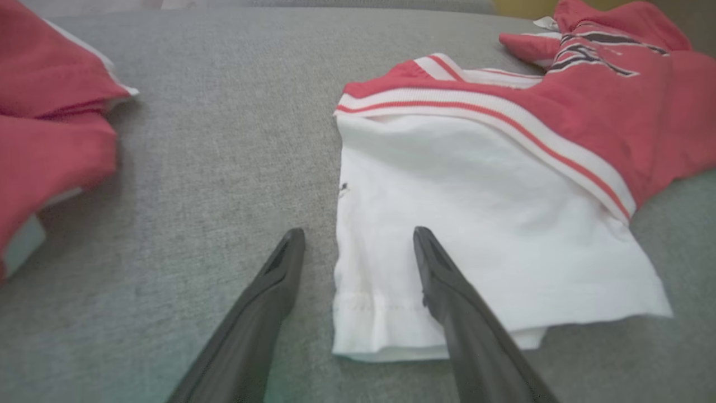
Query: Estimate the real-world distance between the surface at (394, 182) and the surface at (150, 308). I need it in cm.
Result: Approximately 9.8cm.
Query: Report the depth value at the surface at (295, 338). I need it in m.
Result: Its depth is about 0.085m.
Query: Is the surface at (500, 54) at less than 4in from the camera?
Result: no
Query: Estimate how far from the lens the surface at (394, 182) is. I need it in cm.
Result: Estimated at 11.9cm.
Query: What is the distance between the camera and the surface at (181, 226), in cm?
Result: 9.8cm from the camera.
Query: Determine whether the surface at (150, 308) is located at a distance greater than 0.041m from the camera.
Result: yes
